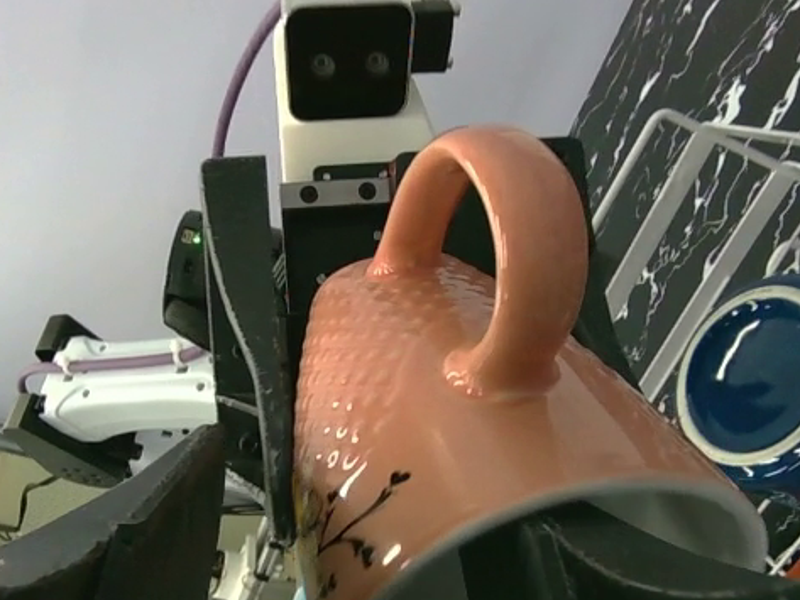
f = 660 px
In Hebrew reading order, which of the dark blue mug at 775,387 or the brown mug at 455,416 would be read first? -> The dark blue mug.
Imagine arms parked at each side of the frame. Which arm, left or right, would need to stretch more to reach the dark blue mug at 775,387? -> Left.
